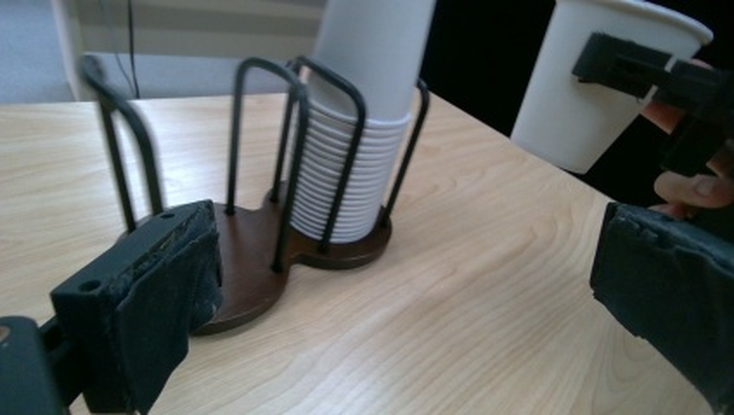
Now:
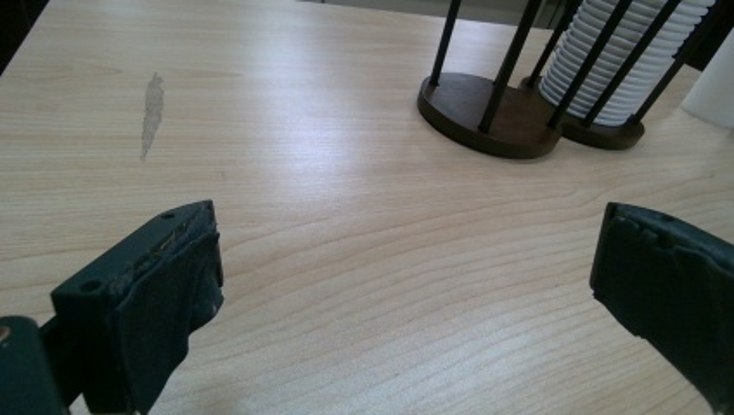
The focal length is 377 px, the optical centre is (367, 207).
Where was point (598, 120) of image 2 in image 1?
[335, 240]
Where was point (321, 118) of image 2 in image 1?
out of view
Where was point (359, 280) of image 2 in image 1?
out of view
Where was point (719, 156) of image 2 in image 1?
[469, 236]
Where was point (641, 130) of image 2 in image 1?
[388, 231]
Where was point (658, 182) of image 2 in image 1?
[398, 302]
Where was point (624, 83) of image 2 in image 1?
[347, 207]
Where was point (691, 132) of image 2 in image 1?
[450, 208]
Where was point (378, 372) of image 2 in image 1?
out of view
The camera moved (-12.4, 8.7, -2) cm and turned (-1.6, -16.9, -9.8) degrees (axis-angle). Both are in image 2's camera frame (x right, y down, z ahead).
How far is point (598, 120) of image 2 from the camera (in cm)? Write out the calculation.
Match in image 1: (335, 240)
Lens distortion: small
With the camera's turn undone = (335, 240) rotated by (1.6, 16.9, 9.8) degrees = (442, 233)
Parallax in x = 442 - 598 = -156 px
Pixels from centre = 442 - 367 = 75 px
Depth = (focal length * move right - pixels from centre * move ahead) / parallax = (377 * (-12.4) - 75 * (-2)) / (-156) = (-4674.8 - (-150)) / (-156) = -4524.8 / (-156) = 29.0 cm
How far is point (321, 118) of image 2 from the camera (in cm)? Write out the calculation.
Match in image 1: out of view, so can't triangulate
Depth by eye: about 24.0 cm
